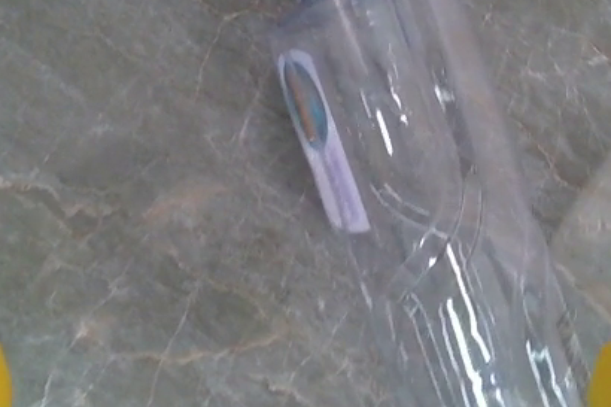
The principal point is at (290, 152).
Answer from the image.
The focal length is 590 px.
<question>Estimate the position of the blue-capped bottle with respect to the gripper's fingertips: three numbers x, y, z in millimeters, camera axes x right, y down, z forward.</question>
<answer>(23, -49, 53)</answer>
